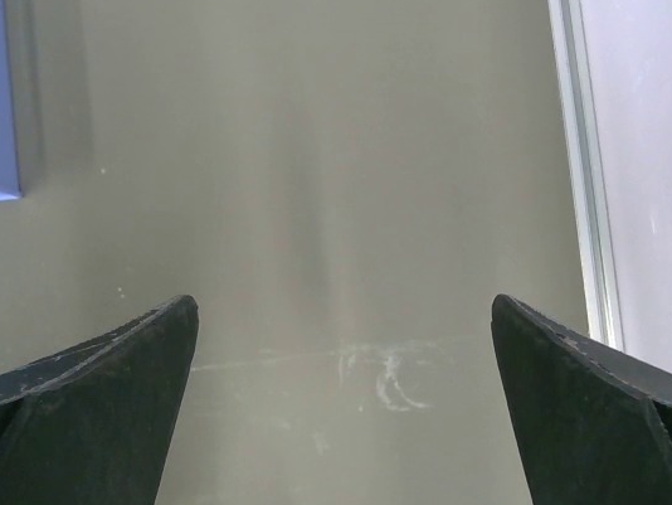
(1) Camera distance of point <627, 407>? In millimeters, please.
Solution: 76 millimeters
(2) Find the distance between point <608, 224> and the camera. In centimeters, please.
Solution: 40.6 centimeters
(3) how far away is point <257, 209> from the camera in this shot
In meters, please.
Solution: 0.359 meters
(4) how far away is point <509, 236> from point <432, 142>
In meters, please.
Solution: 0.093 meters
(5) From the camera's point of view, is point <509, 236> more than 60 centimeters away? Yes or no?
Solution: no
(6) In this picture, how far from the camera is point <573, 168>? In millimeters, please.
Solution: 384 millimeters
